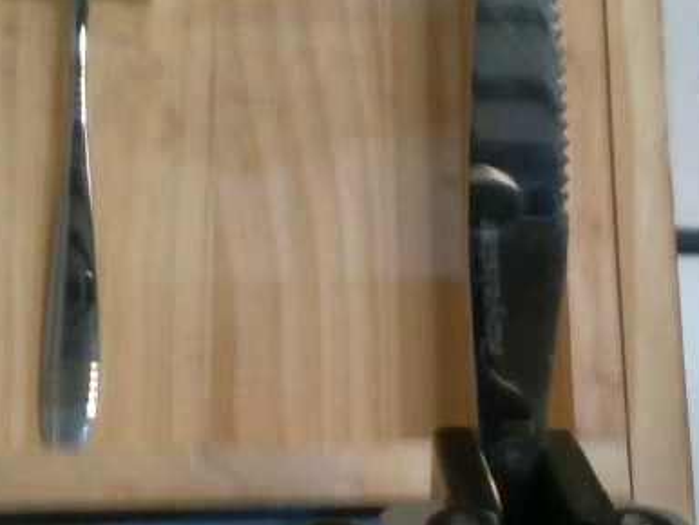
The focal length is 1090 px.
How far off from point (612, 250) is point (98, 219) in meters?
0.179

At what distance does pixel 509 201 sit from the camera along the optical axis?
17.5cm

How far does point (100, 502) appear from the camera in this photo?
0.931 feet

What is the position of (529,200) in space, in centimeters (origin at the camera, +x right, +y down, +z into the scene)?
(2.8, -1.0, 17.4)

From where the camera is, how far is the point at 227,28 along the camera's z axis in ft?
1.333

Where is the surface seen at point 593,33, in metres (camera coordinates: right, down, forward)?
(0.070, -0.066, 0.325)

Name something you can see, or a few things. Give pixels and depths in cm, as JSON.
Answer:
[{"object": "table knife", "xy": [522, 114], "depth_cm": 17.2}, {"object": "fork", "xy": [73, 239], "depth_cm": 38.2}]

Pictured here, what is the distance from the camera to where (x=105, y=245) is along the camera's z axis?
38.5 cm

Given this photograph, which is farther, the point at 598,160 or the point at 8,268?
the point at 8,268

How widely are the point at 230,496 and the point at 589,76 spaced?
0.157m

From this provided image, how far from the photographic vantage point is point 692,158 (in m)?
0.388

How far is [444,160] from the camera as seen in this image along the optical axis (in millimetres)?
406

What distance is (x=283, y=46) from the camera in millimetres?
408

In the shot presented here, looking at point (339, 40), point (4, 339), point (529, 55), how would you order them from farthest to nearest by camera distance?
point (339, 40), point (4, 339), point (529, 55)

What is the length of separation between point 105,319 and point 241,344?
4.8 centimetres

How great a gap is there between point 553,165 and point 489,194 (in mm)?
11

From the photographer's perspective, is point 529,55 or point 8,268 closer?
point 529,55

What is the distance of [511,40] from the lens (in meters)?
0.171
